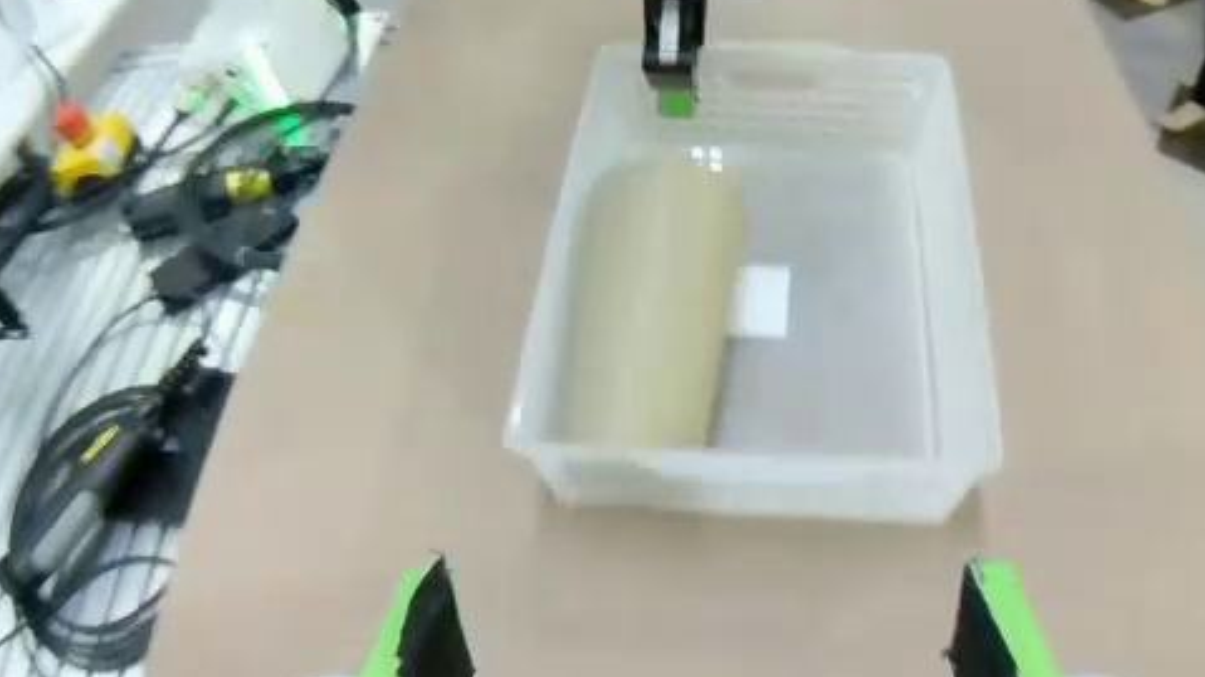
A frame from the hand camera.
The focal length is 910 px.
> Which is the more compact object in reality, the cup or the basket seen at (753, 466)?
cup
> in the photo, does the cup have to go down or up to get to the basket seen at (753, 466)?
down
